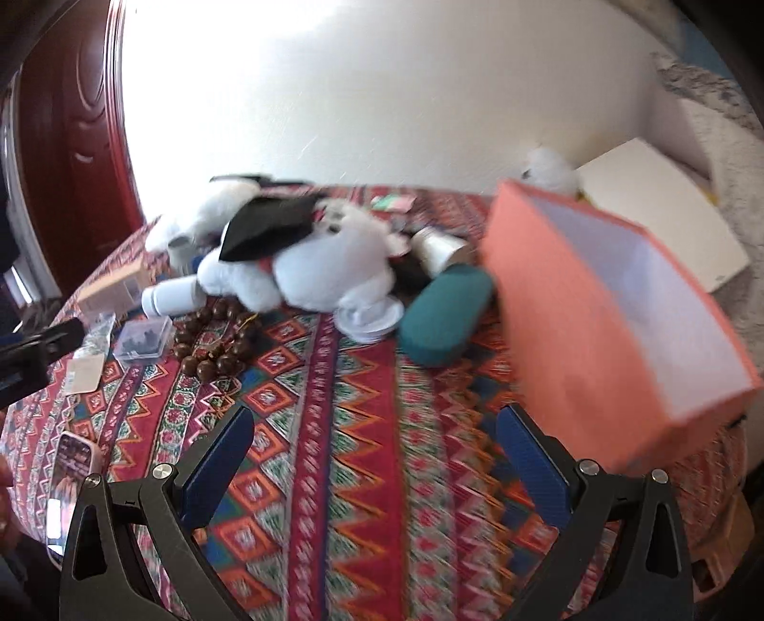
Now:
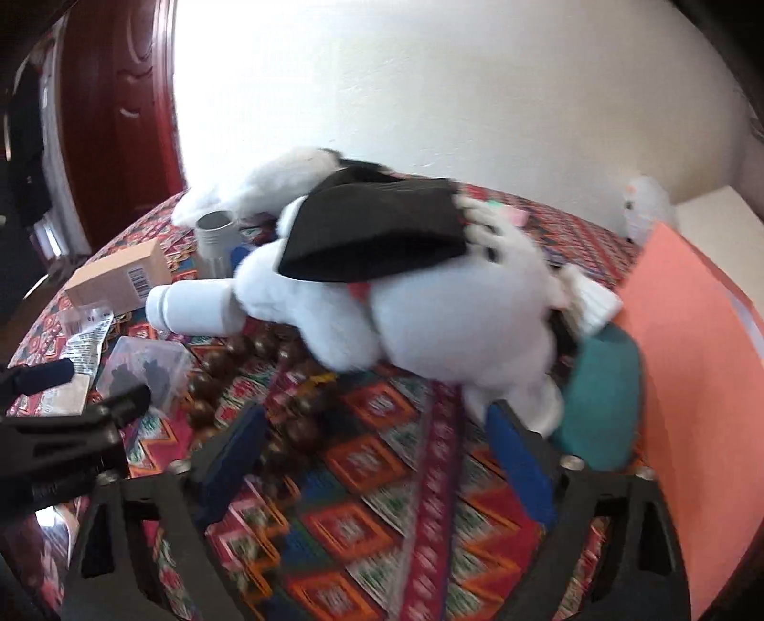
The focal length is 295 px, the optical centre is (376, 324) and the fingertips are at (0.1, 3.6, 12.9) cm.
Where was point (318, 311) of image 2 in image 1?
[244, 279]
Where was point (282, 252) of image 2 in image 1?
[220, 251]
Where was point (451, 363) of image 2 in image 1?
[318, 296]
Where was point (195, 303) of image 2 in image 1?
[174, 294]
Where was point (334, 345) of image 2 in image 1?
[253, 297]
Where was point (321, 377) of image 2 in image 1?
[250, 318]
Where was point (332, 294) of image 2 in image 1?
[250, 268]
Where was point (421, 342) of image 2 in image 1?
[298, 286]
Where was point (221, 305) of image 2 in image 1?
[191, 292]
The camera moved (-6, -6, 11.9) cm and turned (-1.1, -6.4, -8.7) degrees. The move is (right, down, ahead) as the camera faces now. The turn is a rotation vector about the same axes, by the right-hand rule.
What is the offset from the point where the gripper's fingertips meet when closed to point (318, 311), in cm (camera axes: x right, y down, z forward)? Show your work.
In image 1: (244, 279)
Lens distortion: too large to triangulate
Depth by eye ~ 15.1 cm
Right of the camera = (x - centre x) * depth / focal length = (318 - 376) * 15.1 / 295 = -3.0 cm
Down from the camera = (y - centre y) * depth / focal length = (311 - 324) * 15.1 / 295 = -0.7 cm
Offset = (right, down, depth) - fingertips = (-3.0, -0.7, 15.1) - (0.1, 3.6, 12.9) = (-3.1, -4.3, 2.2) cm
Is that point where the fingertips would close? no
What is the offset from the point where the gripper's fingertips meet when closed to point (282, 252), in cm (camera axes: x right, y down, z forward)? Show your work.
In image 1: (220, 251)
Lens distortion: too large to triangulate
Depth by eye ~ 14.1 cm
Right of the camera ~ -4.8 cm
Down from the camera ~ -3.6 cm
Offset = (right, down, depth) - fingertips = (-4.8, -3.6, 14.1) - (0.1, 3.6, 12.9) = (-4.9, -7.2, 1.2) cm
Is that point where the fingertips would close? no
